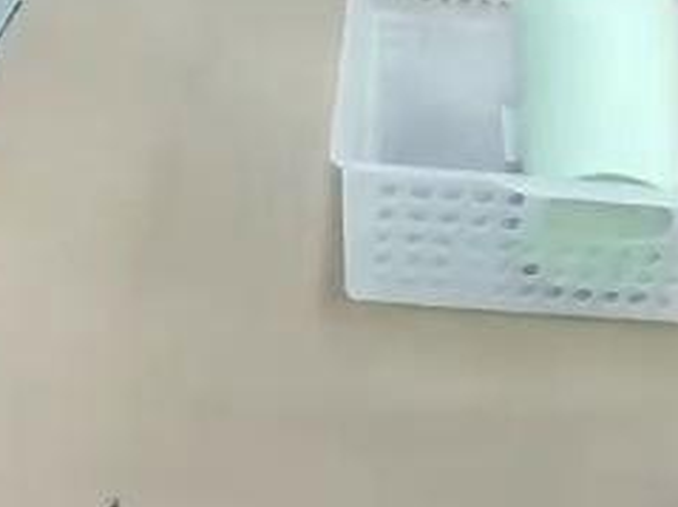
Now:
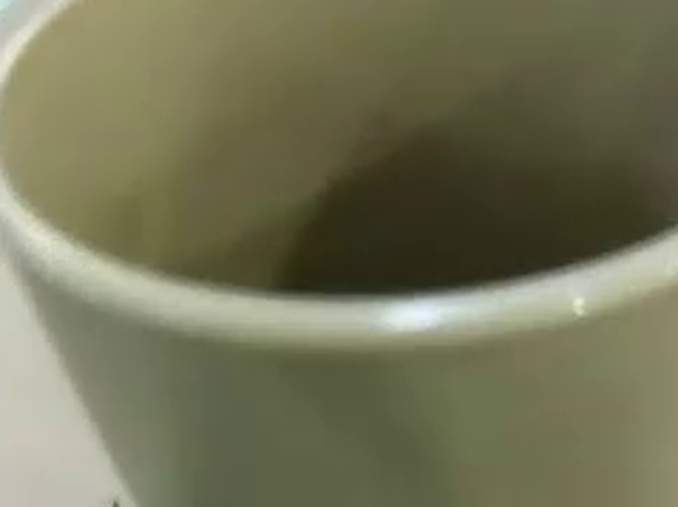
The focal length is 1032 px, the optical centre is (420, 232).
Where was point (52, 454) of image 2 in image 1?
[159, 459]
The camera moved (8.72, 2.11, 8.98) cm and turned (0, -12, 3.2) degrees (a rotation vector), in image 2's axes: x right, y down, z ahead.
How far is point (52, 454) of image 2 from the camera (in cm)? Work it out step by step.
In image 1: (159, 459)
Lens distortion: too large to triangulate
Depth by eye ≈ 26.2 cm
